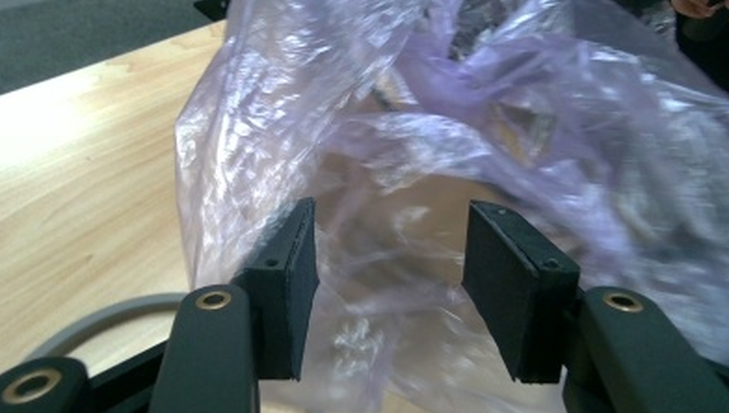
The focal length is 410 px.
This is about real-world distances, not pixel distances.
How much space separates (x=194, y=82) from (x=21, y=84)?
42.26 inches

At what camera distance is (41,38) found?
4.115 feet

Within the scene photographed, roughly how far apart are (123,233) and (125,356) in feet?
0.331

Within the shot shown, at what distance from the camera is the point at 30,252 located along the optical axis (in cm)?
29.6

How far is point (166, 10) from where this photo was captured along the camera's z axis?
4.985 feet

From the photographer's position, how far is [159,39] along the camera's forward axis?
4.644 ft

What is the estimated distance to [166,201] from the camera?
35.4 centimetres

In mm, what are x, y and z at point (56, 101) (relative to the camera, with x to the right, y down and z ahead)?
(-294, -100, 378)

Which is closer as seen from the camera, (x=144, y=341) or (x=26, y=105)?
(x=144, y=341)

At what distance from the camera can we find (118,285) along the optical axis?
30.2 centimetres

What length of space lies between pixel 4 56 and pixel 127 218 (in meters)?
1.289

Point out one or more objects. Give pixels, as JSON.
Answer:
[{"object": "bag", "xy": [523, 127]}]

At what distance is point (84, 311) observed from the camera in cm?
28.5

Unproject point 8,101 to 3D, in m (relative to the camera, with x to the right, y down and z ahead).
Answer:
(-0.327, -0.096, 0.362)

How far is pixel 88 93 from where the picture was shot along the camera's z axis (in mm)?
395

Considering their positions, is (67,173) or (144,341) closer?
(144,341)

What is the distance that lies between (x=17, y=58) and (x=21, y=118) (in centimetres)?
116.1

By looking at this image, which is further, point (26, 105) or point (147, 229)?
point (26, 105)
